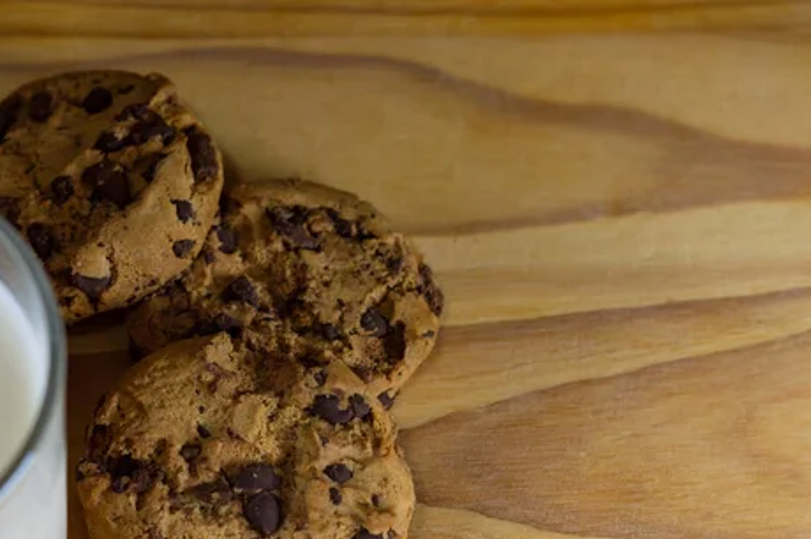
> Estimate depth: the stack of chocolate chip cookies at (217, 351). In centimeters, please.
About 40.1 centimetres.
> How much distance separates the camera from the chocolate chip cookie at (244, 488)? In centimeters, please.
About 38.7 centimetres.
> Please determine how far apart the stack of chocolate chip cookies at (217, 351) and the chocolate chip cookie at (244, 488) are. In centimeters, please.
About 3.1 centimetres.
